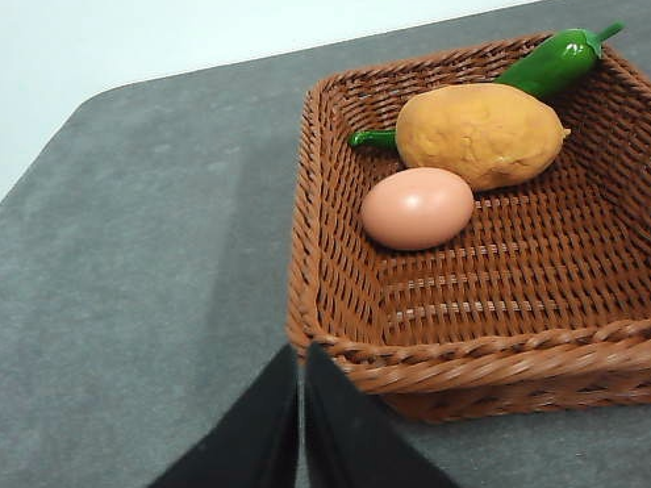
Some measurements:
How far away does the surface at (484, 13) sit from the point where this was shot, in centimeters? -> The surface at (484, 13) sits about 68.9 cm away.
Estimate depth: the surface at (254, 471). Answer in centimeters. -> Close to 7.8 cm.
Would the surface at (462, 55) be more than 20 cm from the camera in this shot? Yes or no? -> Yes
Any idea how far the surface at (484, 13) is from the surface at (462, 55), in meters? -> 0.314 m
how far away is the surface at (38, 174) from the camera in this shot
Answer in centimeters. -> Depth: 54.2 cm.
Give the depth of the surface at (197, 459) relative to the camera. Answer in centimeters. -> Looks like 8.1 cm.
